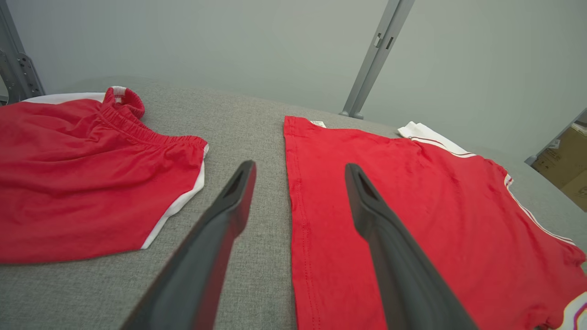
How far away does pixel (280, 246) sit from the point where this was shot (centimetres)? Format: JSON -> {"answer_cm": 19.3}
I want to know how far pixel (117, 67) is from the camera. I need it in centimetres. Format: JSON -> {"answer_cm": 53.8}
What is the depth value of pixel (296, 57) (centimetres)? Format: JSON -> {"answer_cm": 60.8}
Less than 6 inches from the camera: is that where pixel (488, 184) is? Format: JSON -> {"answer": false}
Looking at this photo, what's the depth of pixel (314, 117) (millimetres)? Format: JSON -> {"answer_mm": 400}
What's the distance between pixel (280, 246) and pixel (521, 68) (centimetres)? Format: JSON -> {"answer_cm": 92.1}
